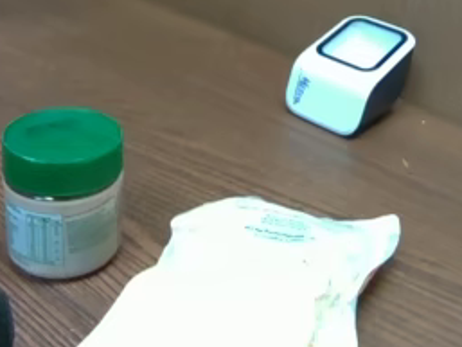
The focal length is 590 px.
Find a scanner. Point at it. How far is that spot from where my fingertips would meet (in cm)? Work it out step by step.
Where the fingertips would meet: at (311, 317), depth ≈ 9.5 cm
Scanner: at (351, 76), depth ≈ 56.6 cm
Forward = object depth − fingertip depth = 56.6 − 9.5 = 47.1 cm
Right of the fingertips ≈ 3.8 cm
Down from the fingertips ≈ -6.1 cm
Total distance = √(forward² + right² + down²) = √(47.1² + 3.8² + (-6.1)²) = 47.6 cm
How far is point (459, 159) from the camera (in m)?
0.58
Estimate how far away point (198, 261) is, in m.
0.34
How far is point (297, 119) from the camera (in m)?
0.60
